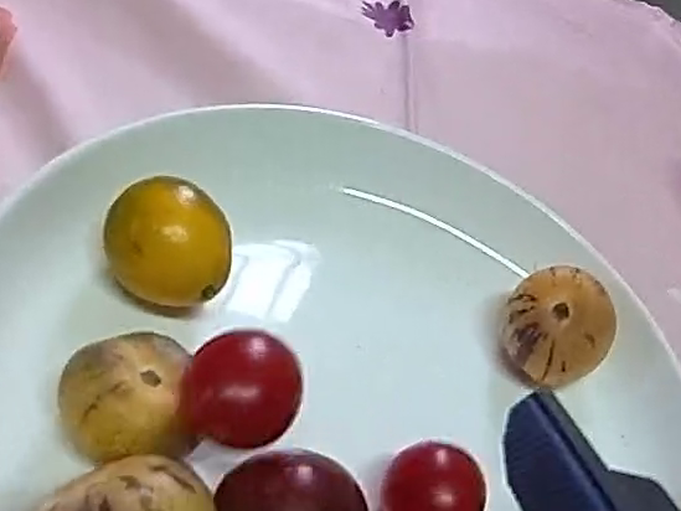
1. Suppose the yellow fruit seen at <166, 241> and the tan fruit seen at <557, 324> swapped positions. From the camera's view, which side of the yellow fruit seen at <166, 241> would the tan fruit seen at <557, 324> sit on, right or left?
left
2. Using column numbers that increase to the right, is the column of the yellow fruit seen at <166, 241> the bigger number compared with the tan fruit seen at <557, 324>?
no
